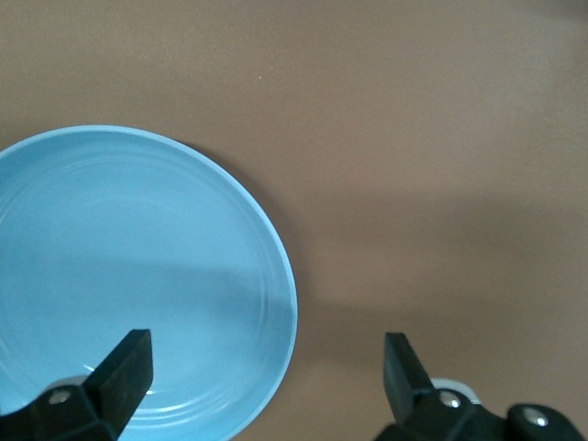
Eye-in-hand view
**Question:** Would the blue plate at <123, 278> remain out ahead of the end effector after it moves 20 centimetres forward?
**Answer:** Nope

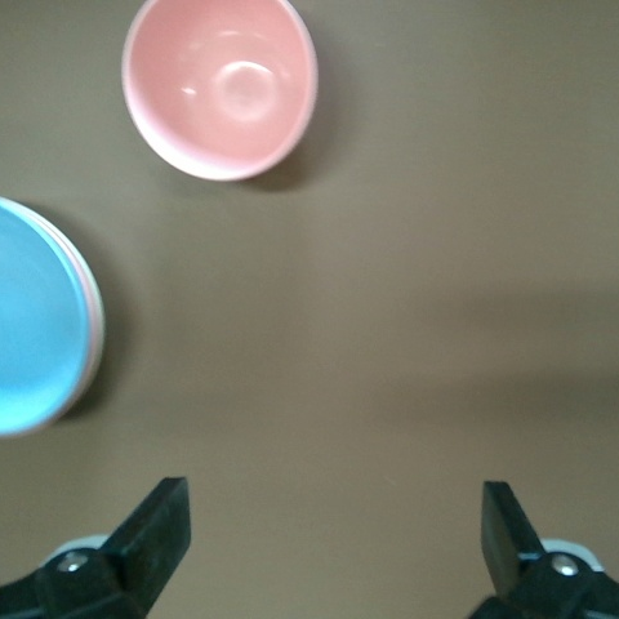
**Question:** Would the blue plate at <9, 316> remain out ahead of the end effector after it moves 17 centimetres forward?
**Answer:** Yep

